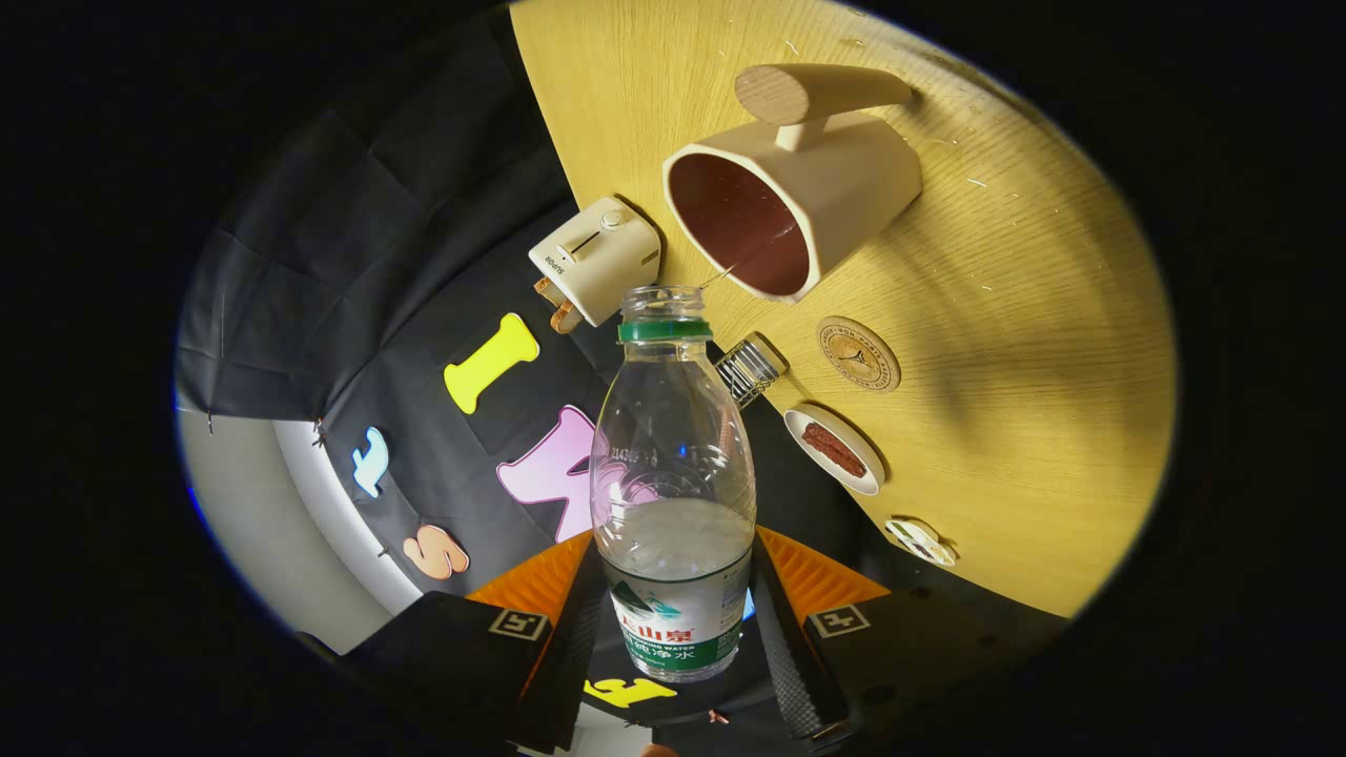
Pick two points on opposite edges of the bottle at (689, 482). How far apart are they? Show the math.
Physical size ≈ 5.5 cm
Edges: (591, 486), (754, 481)
Size in the image = sqrt((754 - 591)^2 + (486 - 481)^2) = 163 px
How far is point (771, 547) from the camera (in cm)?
11.8
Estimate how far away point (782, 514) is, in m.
0.705
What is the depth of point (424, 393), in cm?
76.9
